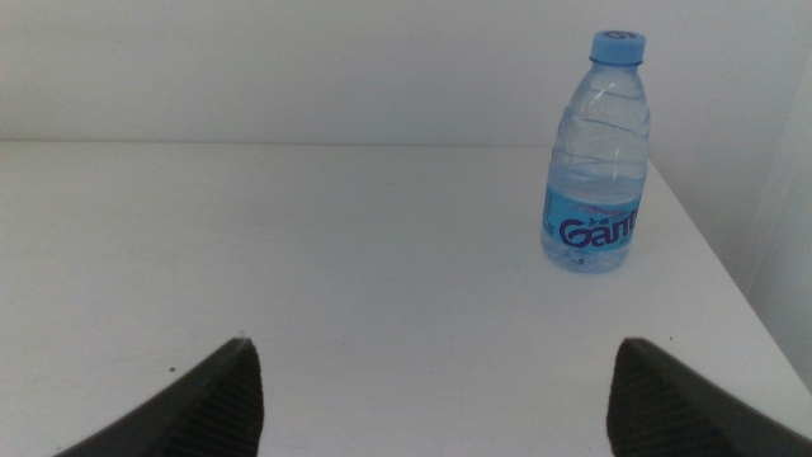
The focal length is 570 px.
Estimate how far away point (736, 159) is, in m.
0.625
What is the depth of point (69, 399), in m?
0.326
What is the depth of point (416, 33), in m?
0.571
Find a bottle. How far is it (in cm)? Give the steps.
Location: (599, 163)
Opposite edges: (575, 271), (628, 32)
Span in pixels = √((628 − 575)² + (271 − 32)²) = 245 px
True span ≈ 16.7 cm
Depth = focal length × true span ÷ span in pixels = 570 × 16.7 ÷ 245 = 38.9 cm
